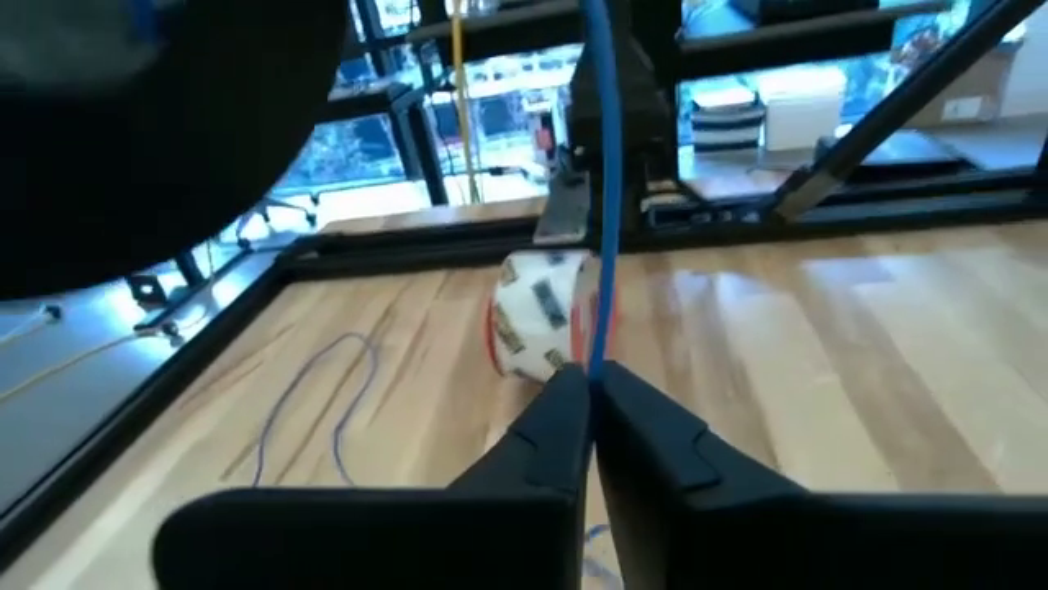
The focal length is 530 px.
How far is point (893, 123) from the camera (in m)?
0.409
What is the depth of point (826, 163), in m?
0.445
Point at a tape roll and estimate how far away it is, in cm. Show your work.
Pixel: (541, 322)
Edge pixels: (536, 379), (545, 252)
Size in the image = √((545 - 536)² + (379 - 252)²) = 127 px
Physical size ≈ 7.8 cm
Depth = focal length · physical size / size in the image = 530 · 7.8 / 127 = 32.6 cm
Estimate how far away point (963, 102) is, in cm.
255.9
